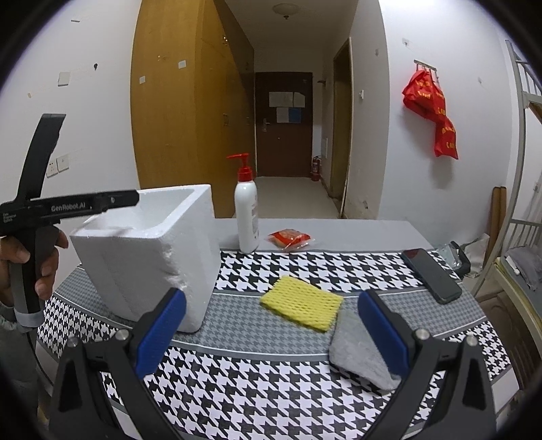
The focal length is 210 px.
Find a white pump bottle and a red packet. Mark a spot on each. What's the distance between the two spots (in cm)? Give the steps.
White pump bottle: at (246, 217), depth ≈ 39.1 cm
Red packet: at (288, 237), depth ≈ 44.2 cm
Gap across the image ≈ 9.2 cm
Depth gap = 44.2 − 39.1 = 5.1 cm
Distance = √(gap across the image² + depth gap²) = √(9.2² + 5.1²) = 10.5 cm
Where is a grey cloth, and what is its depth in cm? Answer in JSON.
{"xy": [359, 349], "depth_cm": 20.5}
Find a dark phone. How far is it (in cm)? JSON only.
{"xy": [432, 276], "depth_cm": 31.4}
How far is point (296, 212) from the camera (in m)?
2.45
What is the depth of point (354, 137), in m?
1.71
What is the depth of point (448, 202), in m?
1.19
